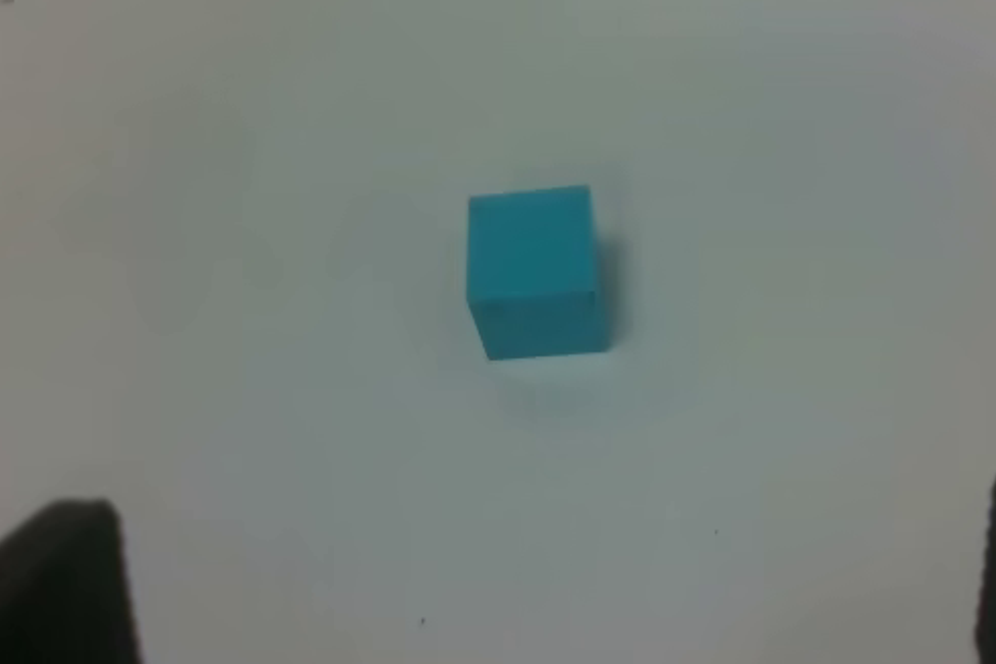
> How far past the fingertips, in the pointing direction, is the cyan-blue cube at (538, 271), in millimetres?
251
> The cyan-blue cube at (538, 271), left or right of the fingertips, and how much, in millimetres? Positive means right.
+15
